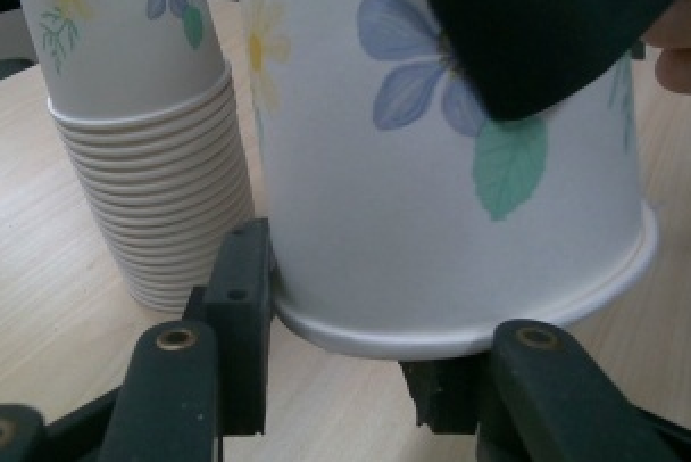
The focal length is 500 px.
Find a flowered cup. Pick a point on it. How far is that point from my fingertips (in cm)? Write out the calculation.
Where the fingertips would meet: at (324, 260), depth ≈ 11.4 cm
Flowered cup: at (460, 221), depth ≈ 7.4 cm
Forward = object depth - fingertip depth = 7.4 - 11.4 = -4.0 cm
Right of the fingertips ≈ 1.7 cm
Down from the fingertips ≈ -0.8 cm
Straight-line distance = sqrt(forward^2 + right^2 + down^2) = sqrt((-4.0)^2 + 1.7^2 + (-0.8)^2) = 4.4 cm
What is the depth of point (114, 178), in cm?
18.8
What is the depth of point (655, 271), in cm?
22.7
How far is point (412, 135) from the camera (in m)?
0.072
